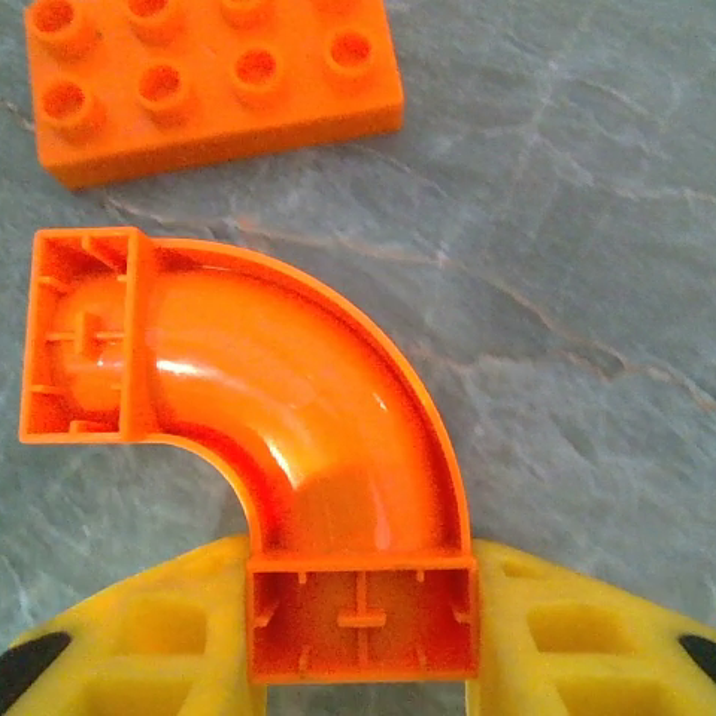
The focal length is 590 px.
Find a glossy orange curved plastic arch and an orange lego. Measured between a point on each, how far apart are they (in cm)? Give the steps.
Glossy orange curved plastic arch: at (208, 349), depth: about 8.7 cm
Orange lego: at (148, 85), depth: about 9.9 cm
Offset across the image: about 4.7 cm
Depth offset = 9.9 - 8.7 = 1.2 cm
Distance = sqrt(offset across the image^2 + depth offset^2) = sqrt(4.7^2 + 1.2^2) = 4.9 cm
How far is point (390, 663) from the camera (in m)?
0.079
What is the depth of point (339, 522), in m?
0.084
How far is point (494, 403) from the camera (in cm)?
10.1
